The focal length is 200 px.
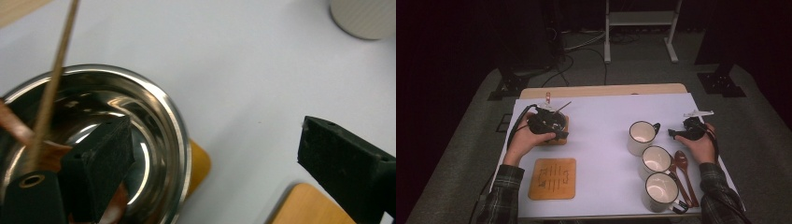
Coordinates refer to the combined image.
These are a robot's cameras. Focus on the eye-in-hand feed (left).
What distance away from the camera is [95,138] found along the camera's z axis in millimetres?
72

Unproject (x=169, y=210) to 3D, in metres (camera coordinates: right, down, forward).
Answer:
(-0.016, 0.057, 0.116)

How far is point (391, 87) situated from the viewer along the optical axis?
0.22 metres

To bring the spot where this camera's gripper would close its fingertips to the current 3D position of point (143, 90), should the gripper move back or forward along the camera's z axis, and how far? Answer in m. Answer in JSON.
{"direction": "forward", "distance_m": 0.029}

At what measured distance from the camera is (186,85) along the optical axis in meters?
0.20

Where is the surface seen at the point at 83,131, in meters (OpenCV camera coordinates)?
(-0.096, 0.016, 0.170)

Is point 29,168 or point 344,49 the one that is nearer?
point 29,168

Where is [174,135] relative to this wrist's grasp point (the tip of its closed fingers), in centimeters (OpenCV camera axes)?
(-2.5, 0.8, 2.0)

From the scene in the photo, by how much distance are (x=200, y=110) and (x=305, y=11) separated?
19.5cm

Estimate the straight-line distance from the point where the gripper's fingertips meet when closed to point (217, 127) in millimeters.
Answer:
76

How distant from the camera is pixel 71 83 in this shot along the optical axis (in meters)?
0.14

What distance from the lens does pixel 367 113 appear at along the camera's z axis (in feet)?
0.68

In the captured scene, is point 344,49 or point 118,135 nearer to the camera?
point 118,135

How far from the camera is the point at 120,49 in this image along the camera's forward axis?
0.21 meters

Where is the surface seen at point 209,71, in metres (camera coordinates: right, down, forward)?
(0.012, -0.042, 0.211)

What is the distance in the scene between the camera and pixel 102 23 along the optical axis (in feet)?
0.73

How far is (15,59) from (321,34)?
1.099ft

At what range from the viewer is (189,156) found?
0.13m

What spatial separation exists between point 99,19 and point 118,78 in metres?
0.13

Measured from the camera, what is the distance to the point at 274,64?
221mm

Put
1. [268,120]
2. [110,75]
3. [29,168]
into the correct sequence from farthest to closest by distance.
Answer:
[268,120] → [110,75] → [29,168]

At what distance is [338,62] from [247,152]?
15.7 centimetres

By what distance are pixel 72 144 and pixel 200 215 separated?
119 millimetres

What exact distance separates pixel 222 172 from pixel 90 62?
16.7 cm

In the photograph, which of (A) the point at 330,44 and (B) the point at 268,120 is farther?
(A) the point at 330,44

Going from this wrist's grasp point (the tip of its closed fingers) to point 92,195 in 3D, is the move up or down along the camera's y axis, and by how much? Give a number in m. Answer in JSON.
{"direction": "down", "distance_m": 0.018}

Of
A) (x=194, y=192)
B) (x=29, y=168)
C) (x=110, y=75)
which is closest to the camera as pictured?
(x=29, y=168)
